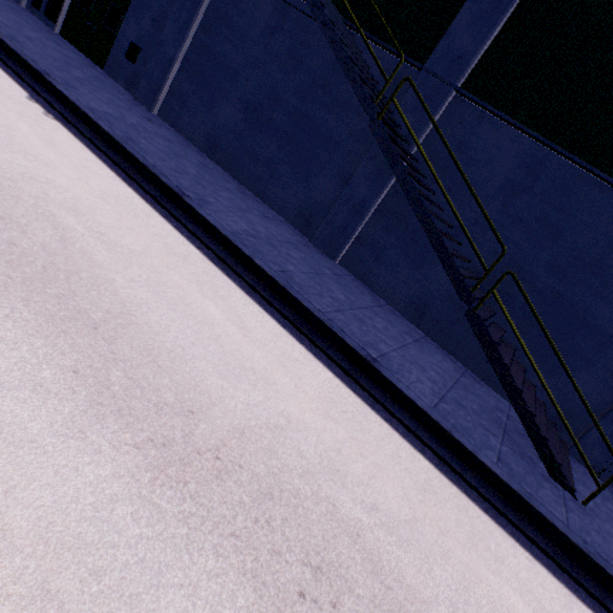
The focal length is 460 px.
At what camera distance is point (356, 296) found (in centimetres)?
1052

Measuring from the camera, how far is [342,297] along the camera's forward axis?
31.8 feet

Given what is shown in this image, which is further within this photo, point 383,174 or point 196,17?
point 196,17

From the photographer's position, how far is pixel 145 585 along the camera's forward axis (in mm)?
2719

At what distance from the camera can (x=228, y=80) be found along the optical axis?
13.7 metres

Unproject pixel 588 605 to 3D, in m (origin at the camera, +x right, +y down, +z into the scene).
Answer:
(3.53, 3.75, 5.49)

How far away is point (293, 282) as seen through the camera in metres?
8.64

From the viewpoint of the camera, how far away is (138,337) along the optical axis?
4.81 m

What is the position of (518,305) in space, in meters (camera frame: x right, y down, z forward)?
(4.88, -0.01, 10.39)

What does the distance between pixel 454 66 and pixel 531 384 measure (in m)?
7.47

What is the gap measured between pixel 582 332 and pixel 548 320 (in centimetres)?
71

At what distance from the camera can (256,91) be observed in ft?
43.7

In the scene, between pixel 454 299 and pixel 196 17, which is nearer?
pixel 454 299

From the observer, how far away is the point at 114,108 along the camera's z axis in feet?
39.9

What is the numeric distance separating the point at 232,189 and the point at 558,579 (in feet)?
35.2

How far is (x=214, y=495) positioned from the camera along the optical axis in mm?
3604

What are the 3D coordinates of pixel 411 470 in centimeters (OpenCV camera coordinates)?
(137, 213, 579)

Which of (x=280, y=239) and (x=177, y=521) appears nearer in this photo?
(x=177, y=521)

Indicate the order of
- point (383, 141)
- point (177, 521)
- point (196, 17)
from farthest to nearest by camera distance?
1. point (196, 17)
2. point (383, 141)
3. point (177, 521)

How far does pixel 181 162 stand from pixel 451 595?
10.6m

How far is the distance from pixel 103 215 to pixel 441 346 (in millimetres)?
8051

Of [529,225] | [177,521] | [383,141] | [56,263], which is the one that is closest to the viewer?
[177,521]

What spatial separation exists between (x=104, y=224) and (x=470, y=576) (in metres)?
6.45
